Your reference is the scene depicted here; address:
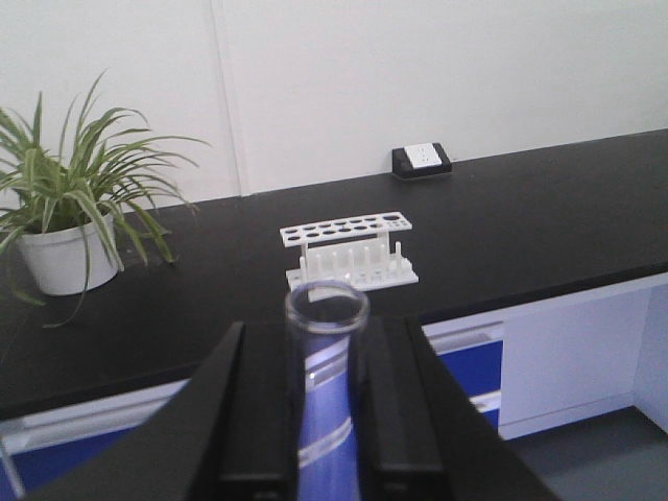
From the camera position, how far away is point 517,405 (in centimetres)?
146.4

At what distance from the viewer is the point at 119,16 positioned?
117.5 centimetres

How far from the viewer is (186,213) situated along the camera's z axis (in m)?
1.289

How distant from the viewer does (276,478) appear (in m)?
0.072

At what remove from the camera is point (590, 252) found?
93.0cm

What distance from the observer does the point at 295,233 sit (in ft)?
2.877

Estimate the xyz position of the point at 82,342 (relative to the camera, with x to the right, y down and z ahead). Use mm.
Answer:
(-364, 172, 785)

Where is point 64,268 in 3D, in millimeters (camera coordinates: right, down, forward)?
(-454, 70, 906)

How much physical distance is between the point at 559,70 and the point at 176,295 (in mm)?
1271

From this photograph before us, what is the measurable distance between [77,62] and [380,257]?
0.838m

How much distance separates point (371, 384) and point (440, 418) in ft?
0.044

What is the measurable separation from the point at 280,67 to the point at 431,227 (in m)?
0.572

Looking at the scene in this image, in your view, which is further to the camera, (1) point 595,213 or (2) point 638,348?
(2) point 638,348

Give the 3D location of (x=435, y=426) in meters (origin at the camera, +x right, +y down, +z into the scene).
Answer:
(0.017, 0.030, 0.079)

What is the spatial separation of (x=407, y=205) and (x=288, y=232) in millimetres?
426

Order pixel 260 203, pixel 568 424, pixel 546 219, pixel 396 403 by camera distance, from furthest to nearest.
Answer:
pixel 568 424
pixel 260 203
pixel 546 219
pixel 396 403

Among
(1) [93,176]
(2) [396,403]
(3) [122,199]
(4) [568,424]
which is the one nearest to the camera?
(2) [396,403]

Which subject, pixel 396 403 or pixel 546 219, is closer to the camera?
pixel 396 403

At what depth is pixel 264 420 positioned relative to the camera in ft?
0.272

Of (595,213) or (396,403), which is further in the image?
(595,213)

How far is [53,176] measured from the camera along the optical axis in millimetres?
918

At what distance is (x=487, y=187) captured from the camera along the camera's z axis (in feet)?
4.230

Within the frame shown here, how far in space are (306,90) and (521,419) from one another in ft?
3.612
